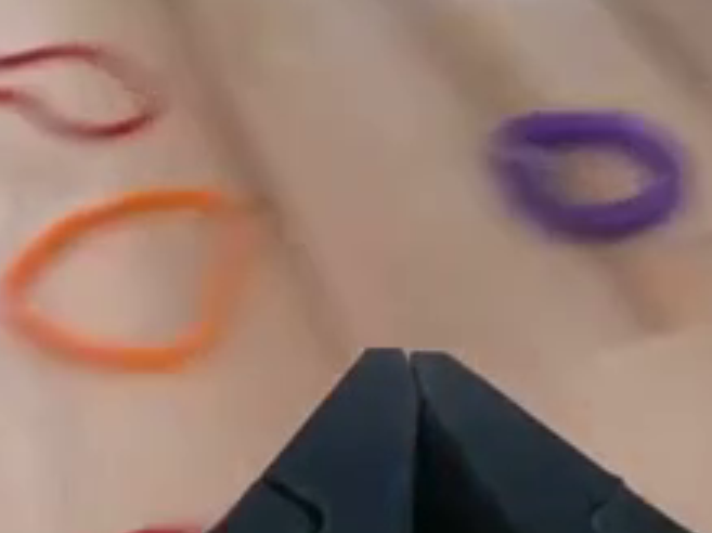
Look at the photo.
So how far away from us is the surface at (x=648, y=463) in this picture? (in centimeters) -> about 24.3 cm
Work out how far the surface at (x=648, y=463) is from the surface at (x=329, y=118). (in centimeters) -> about 13.7 cm
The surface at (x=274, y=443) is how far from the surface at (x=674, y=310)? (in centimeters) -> about 10.9 cm
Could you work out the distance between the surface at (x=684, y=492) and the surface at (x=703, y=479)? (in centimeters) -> about 0.6 cm
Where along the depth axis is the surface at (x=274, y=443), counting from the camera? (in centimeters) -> about 24.1 cm
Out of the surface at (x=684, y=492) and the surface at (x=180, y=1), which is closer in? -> the surface at (x=684, y=492)
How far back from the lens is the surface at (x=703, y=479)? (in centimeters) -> about 24.1 cm
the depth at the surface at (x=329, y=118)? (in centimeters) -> about 31.6 cm
